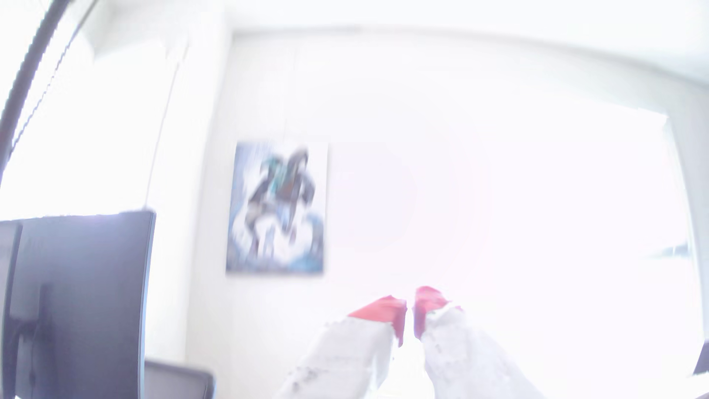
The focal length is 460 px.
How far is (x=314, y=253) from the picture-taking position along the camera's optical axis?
155.5 centimetres

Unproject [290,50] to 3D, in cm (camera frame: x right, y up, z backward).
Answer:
(-34.9, 67.7, -181.3)

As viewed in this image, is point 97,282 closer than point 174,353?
Yes

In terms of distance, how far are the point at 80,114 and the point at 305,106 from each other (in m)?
0.91

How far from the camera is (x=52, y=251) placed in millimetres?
500

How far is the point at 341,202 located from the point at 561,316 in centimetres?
90.0

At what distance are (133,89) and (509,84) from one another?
148.0 centimetres

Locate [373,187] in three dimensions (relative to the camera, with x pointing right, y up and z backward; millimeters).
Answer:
(6, 74, -1625)

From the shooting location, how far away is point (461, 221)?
1.59 metres

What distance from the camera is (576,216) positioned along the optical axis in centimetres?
158.3

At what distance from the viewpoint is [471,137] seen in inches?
66.18

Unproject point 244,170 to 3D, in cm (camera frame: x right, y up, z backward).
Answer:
(-47.7, 14.2, -164.6)

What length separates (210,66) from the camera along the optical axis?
164.7 cm

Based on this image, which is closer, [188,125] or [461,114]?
[188,125]

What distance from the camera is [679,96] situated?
1765 mm

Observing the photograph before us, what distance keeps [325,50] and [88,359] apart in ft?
5.32

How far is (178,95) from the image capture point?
1.43 m

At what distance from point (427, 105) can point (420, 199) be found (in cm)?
38.7

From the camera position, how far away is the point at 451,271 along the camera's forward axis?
153.4 cm

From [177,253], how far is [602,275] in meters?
1.55

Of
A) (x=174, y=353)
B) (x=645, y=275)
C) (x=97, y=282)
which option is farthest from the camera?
(x=645, y=275)

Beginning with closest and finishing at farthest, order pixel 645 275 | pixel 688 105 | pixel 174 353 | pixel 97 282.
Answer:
pixel 97 282 < pixel 174 353 < pixel 645 275 < pixel 688 105

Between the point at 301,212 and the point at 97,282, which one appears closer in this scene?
the point at 97,282
